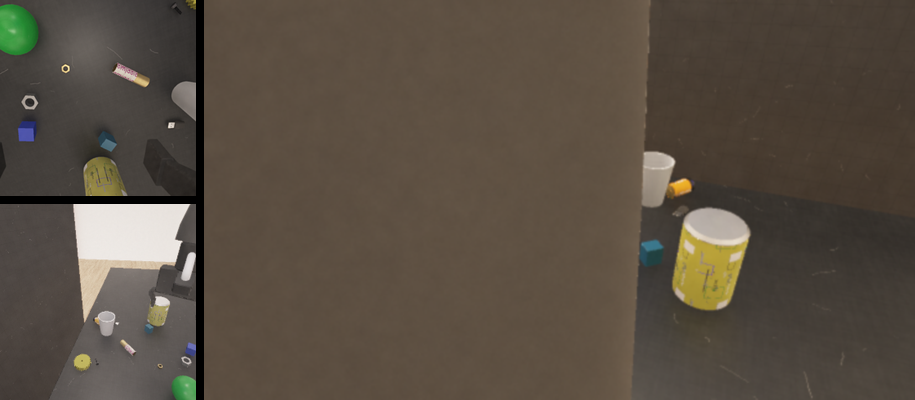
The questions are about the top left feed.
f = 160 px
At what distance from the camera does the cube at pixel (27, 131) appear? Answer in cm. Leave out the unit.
28.3
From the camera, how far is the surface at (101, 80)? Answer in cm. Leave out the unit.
30.4
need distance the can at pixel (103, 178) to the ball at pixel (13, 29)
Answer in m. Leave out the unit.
0.278
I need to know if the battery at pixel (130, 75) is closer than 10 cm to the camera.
No.
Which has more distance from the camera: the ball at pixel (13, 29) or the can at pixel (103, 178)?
can
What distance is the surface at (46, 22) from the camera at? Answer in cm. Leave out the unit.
25.6
